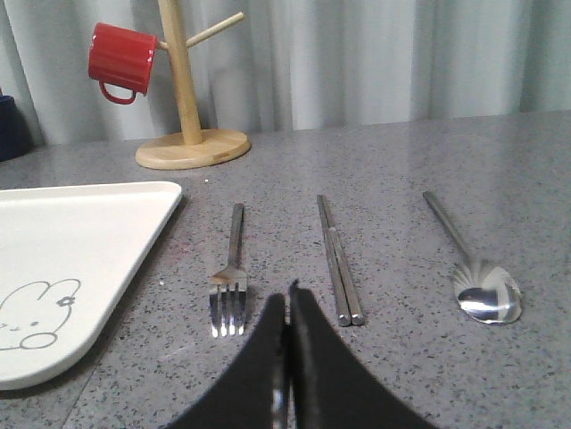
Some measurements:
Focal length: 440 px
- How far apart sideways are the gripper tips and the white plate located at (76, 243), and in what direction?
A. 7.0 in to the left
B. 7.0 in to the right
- A. 7.0 in to the left
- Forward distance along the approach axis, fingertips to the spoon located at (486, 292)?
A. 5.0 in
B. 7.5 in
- A. 5.0 in
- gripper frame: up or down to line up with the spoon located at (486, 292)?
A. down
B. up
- A. down
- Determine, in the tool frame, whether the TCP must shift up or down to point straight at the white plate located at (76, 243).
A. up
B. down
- B. down
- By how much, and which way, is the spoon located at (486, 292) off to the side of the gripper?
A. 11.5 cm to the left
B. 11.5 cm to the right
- B. 11.5 cm to the right
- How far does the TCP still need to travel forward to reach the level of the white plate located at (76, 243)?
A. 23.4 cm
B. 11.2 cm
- A. 23.4 cm
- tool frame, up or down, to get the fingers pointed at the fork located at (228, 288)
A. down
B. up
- A. down
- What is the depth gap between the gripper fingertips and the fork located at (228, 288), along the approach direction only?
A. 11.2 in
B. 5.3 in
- B. 5.3 in
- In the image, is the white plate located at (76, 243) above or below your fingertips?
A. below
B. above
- B. above
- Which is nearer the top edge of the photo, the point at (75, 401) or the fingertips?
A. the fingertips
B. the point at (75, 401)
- A. the fingertips
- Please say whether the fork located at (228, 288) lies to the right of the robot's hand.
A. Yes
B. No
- B. No
